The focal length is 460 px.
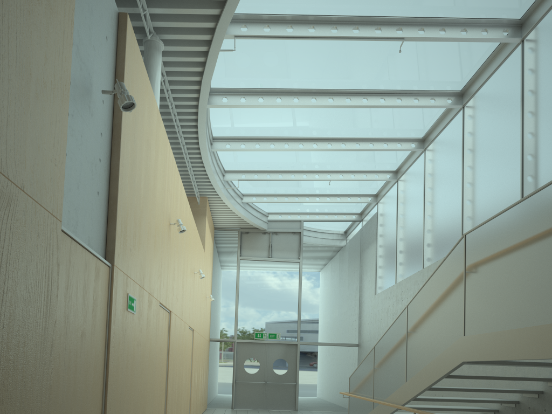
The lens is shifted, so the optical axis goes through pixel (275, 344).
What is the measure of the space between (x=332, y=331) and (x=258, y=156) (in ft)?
20.1

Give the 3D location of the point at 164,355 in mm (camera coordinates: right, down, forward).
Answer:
(-1517, 156, 6242)

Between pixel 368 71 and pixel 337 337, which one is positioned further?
pixel 337 337

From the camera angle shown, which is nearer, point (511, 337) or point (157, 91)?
point (511, 337)

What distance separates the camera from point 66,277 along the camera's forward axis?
2.72 m

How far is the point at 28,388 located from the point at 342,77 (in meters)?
7.27

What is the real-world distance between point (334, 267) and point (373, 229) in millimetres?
1903

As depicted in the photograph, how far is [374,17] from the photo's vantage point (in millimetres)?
6087

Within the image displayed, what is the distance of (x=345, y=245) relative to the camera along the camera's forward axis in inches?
581

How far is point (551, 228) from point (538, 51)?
4.36m

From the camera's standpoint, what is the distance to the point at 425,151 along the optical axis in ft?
31.9

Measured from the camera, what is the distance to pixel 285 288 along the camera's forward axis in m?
14.5

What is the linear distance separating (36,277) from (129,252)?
6.02 ft

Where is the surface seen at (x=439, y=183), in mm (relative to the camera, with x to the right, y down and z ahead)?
(3188, -3139, 8925)

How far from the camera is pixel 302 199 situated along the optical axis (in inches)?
511

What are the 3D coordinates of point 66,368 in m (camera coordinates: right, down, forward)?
(-1.27, 0.15, 2.77)

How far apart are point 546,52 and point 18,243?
677 centimetres

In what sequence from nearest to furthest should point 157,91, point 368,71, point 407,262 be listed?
point 157,91 < point 368,71 < point 407,262

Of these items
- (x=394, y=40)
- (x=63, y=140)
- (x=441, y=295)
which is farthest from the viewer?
(x=394, y=40)

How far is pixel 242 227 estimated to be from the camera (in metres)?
14.5

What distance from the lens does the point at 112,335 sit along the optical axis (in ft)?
11.9

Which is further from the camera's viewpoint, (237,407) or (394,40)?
(237,407)

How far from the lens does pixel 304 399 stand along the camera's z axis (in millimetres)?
14392
